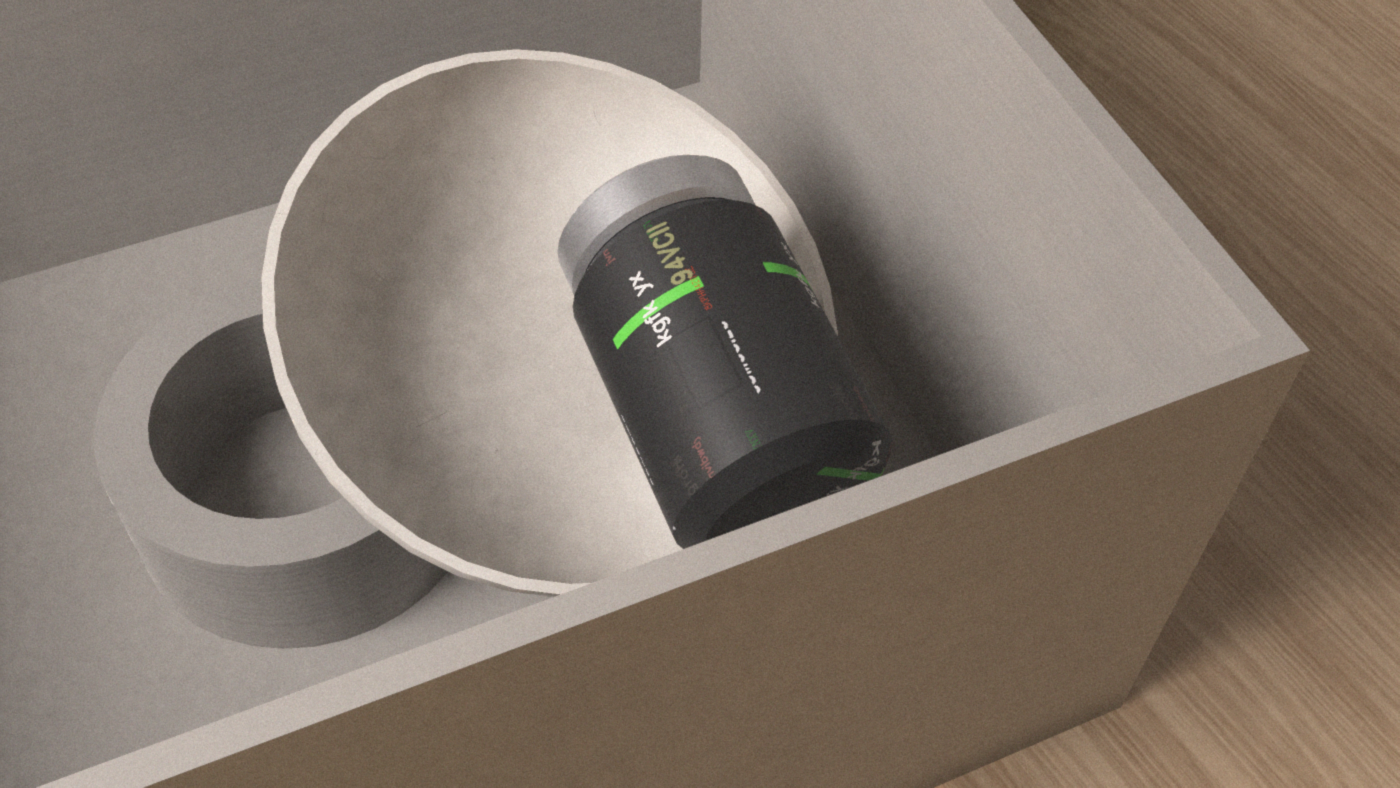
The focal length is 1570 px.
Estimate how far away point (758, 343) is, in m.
0.38
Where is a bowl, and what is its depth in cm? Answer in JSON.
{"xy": [478, 311], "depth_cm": 46.6}
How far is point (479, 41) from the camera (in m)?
0.56
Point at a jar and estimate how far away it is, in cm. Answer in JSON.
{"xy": [715, 349], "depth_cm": 37.8}
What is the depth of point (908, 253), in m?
0.48
